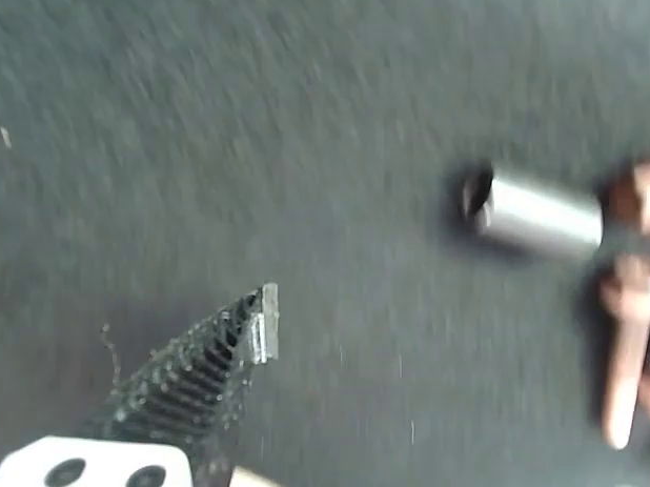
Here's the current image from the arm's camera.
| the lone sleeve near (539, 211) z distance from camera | 12.4 centimetres |
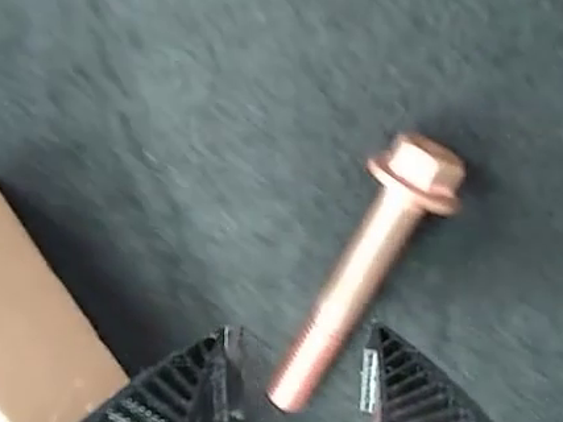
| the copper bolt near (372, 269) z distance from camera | 13.6 centimetres |
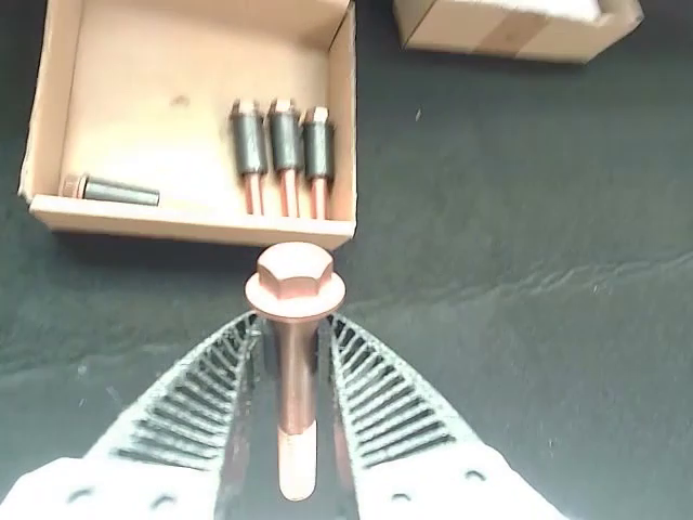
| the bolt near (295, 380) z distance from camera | 12.6 centimetres |
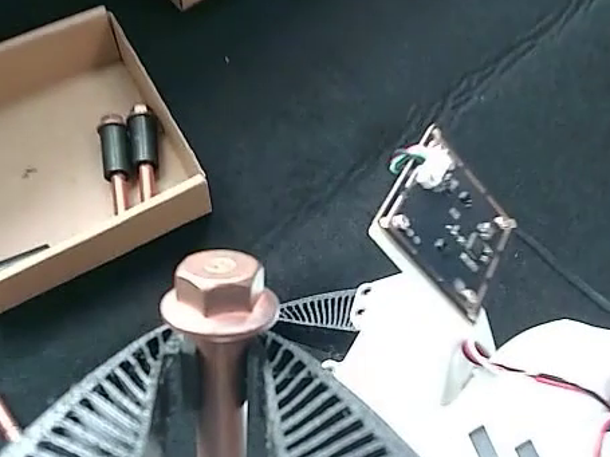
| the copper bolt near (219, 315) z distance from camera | 11.6 centimetres |
